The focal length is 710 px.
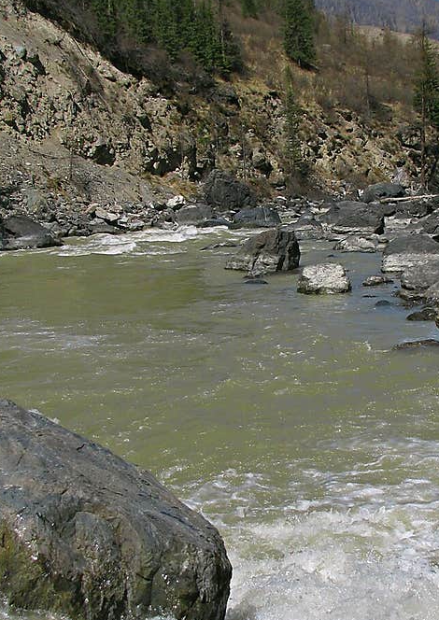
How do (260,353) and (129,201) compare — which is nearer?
(260,353)

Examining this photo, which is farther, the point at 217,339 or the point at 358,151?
the point at 358,151

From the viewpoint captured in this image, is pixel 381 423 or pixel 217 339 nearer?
pixel 381 423

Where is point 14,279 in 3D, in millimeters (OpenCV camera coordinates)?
(-5679, -822, 20539)

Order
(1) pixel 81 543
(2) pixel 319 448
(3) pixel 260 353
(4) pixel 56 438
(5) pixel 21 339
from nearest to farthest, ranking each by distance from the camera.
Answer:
(1) pixel 81 543, (4) pixel 56 438, (2) pixel 319 448, (3) pixel 260 353, (5) pixel 21 339

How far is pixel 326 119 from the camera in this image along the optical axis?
207 ft

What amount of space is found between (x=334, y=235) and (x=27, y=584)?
26.5m

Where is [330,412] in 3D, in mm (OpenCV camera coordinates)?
(1231, 1135, 7793)

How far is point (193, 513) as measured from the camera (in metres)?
4.25

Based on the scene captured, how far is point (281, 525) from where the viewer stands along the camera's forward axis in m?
5.17

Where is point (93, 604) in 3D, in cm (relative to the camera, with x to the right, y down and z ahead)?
(-61, 144, 347)

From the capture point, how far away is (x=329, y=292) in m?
15.6

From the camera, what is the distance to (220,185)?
4360 centimetres

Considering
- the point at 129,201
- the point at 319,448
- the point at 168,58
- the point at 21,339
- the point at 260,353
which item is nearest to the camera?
the point at 319,448

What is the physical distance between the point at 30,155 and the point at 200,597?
128 ft

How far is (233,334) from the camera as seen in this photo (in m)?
12.0

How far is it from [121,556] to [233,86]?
2415 inches

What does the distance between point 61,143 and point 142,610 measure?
41.4m

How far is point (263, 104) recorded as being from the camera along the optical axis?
6115 centimetres

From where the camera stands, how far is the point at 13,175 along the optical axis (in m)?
37.9

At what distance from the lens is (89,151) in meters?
43.9

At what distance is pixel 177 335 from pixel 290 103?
4950 cm

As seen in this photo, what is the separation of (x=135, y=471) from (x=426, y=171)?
5722 centimetres
